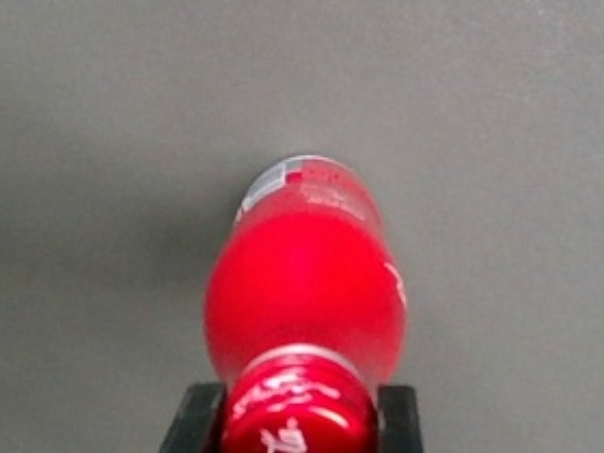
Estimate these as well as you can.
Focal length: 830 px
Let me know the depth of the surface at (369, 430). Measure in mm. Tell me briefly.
Approximately 136 millimetres.
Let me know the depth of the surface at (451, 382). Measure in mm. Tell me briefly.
Approximately 328 millimetres.
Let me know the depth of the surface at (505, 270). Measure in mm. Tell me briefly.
Approximately 319 millimetres.
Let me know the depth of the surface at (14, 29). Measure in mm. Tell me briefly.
Approximately 285 millimetres.
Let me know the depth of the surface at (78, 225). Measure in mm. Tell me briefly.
Approximately 303 millimetres.
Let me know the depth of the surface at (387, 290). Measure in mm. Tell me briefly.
Approximately 185 millimetres.
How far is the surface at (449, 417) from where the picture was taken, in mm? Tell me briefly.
332 millimetres.
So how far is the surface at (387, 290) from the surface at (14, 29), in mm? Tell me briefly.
Best guess: 175 millimetres.
